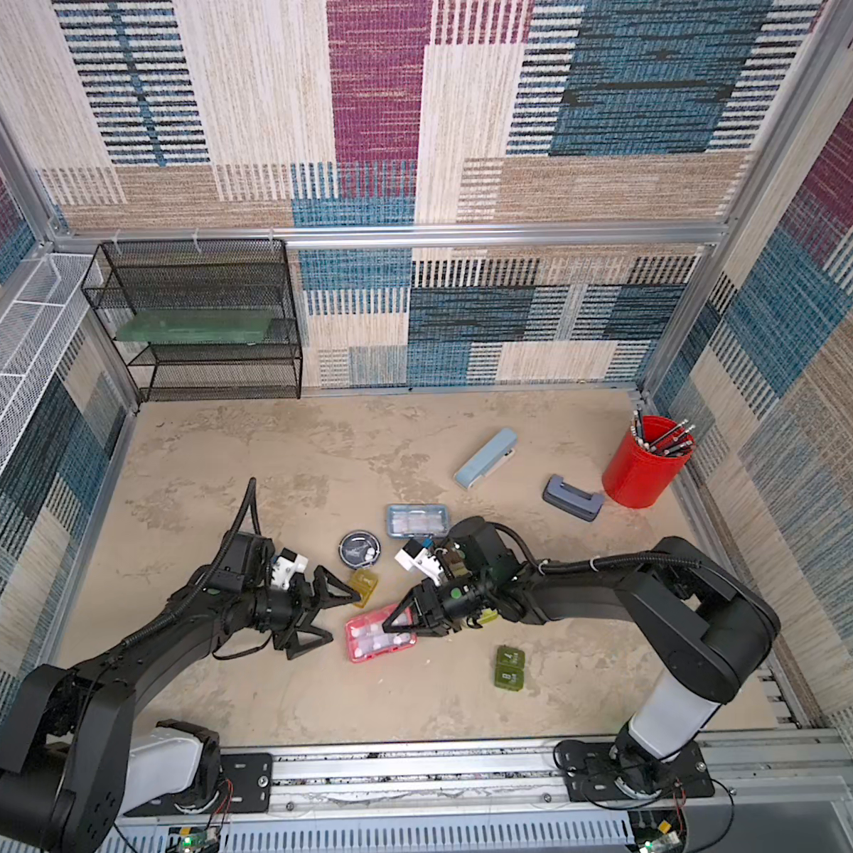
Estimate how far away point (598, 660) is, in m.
0.859
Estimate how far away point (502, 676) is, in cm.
81.9
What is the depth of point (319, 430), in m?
1.172
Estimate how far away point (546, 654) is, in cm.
86.4
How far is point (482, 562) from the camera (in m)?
0.758
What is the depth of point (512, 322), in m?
1.152
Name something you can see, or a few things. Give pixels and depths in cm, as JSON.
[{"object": "small green two-compartment pillbox", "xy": [508, 674], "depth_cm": 82.1}, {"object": "round dark blue pillbox", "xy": [359, 549], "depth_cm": 97.2}, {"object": "black wire mesh shelf", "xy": [205, 320], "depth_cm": 110.0}, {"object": "red pen cup", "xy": [652, 456], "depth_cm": 91.7}]
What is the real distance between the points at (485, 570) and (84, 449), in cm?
81.9
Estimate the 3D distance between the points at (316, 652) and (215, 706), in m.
0.170
